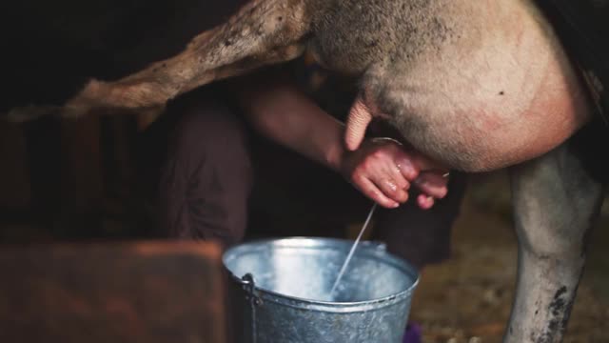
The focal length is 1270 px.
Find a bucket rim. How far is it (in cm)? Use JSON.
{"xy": [321, 303], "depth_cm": 185.1}
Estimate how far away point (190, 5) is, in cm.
182.2
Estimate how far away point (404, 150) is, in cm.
196.8
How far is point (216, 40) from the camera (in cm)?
187.9
